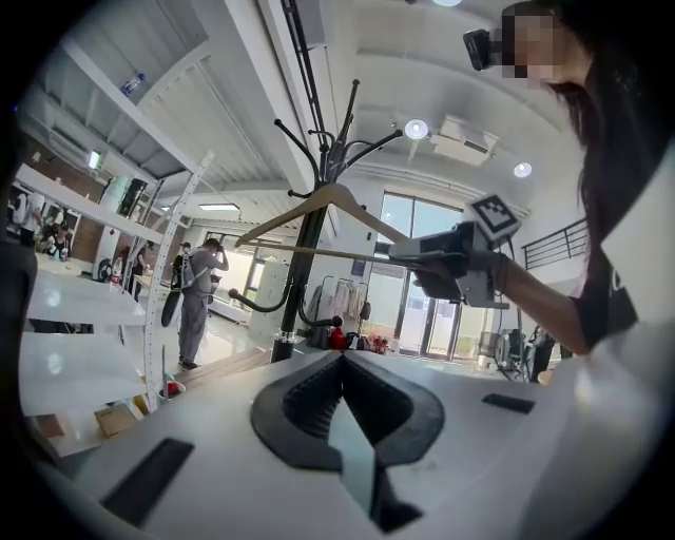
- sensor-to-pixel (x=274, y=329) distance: 3.26 metres
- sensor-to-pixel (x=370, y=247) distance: 3.88 metres
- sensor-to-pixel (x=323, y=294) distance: 3.60 metres
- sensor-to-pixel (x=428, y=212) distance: 4.22 metres
